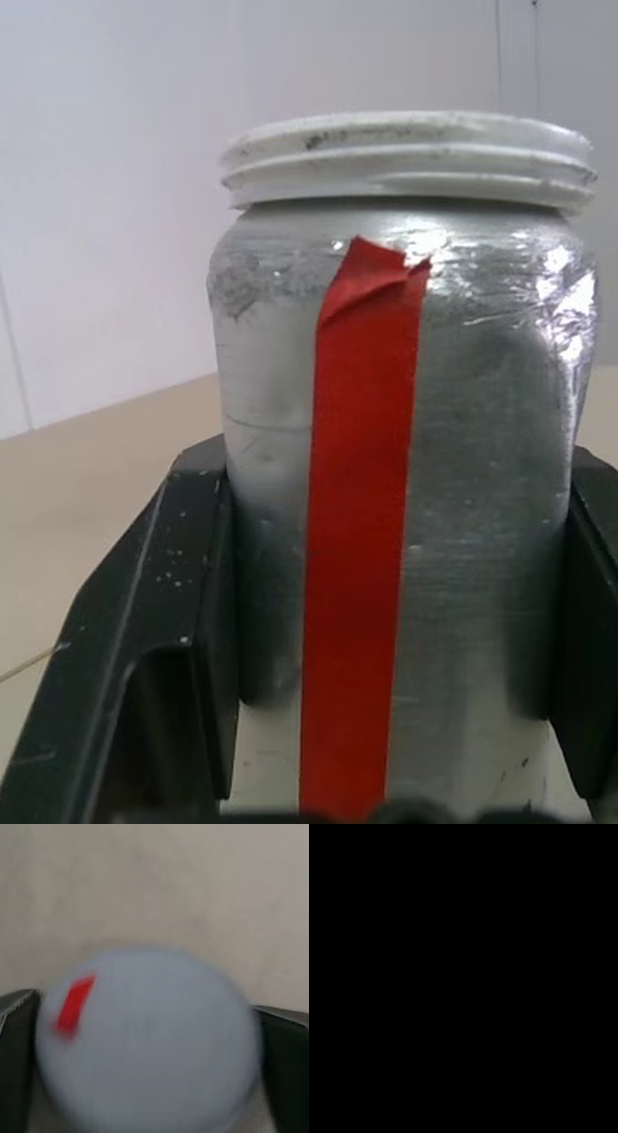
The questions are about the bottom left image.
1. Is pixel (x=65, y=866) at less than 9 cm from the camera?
no
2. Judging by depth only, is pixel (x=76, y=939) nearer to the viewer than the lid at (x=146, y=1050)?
no
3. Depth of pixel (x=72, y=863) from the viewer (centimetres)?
~13 cm
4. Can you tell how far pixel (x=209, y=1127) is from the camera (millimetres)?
~82 mm
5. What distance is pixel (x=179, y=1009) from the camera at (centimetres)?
~9 cm
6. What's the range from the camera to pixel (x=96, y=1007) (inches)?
~3 in
